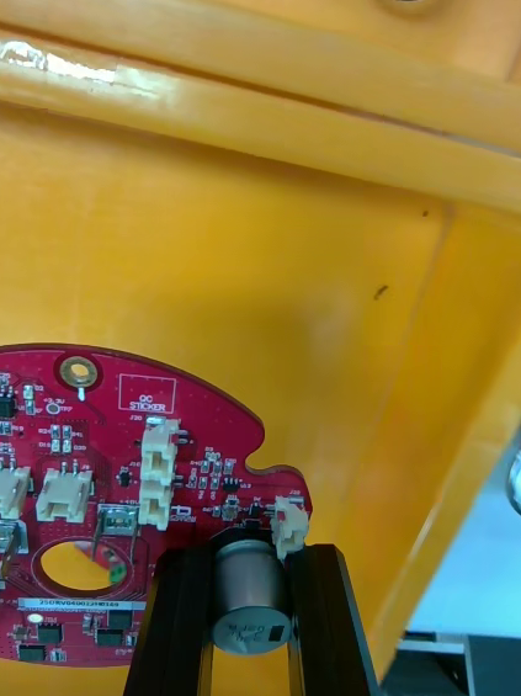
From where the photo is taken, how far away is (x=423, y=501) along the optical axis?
196 millimetres

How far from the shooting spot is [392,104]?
122 mm

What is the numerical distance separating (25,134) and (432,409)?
0.19 metres

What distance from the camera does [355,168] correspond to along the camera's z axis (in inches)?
5.07

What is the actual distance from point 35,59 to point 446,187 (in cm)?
11.0

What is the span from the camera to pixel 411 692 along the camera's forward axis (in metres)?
0.54

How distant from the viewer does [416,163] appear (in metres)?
0.13

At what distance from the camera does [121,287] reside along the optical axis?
0.669 feet

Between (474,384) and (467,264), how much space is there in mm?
49

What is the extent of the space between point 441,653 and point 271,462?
1.816 ft

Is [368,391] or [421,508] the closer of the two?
[421,508]

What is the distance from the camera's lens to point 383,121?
0.12 m

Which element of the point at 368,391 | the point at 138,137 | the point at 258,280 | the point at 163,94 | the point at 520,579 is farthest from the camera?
the point at 520,579

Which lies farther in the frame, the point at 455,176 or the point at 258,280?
the point at 258,280

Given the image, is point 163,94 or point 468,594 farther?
point 468,594

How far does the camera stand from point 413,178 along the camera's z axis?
0.13m

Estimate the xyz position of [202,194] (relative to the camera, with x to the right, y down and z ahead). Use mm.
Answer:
(-23, -61, 189)

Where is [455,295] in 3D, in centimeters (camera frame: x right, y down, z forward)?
(7.8, -2.1, 19.5)

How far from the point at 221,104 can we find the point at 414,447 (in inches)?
6.16

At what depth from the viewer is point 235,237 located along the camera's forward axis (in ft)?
0.65

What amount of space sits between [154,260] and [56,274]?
0.136 ft

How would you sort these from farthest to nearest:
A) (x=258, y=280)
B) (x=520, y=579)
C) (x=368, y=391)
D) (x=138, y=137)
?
(x=520, y=579)
(x=368, y=391)
(x=258, y=280)
(x=138, y=137)

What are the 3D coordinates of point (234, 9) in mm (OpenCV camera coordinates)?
(-6, -80, 111)
